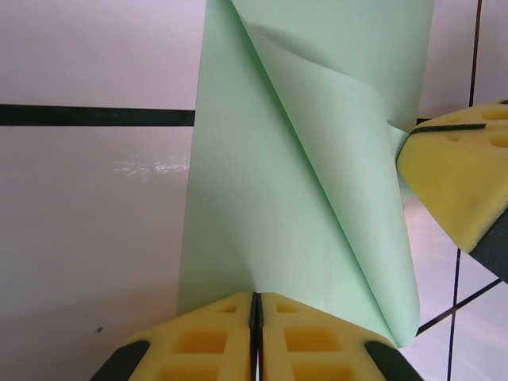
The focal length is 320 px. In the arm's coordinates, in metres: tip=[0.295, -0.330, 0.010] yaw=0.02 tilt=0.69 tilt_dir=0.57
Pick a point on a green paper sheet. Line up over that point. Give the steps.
Green paper sheet: pixel (294, 214)
Where the gripper would land: (253, 303)
Error right in the image ≈ 0.015 m
Error up in the image ≈ 0.027 m
Image right, in the arm's axes = (cos(yaw), sin(yaw)) = (cos(0.02), sin(0.02)) = (1.000, 0.020)
Image up, in the arm's axes = (-sin(yaw), cos(yaw)) = (-0.020, 1.000)
Move = error right * image right + error up * image up = 0.015 * (1.000, 0.020) + 0.027 * (-0.020, 1.000) = (0.014, 0.027) m
Target = tip + move = (0.295, -0.330) + (0.014, 0.027) = (0.309, -0.303) m
Length of the move = sqrt(0.014^2 + 0.027^2) = 0.030 m
Lined up already (within 0.02 m)? 0.030 >= 0.02, so no
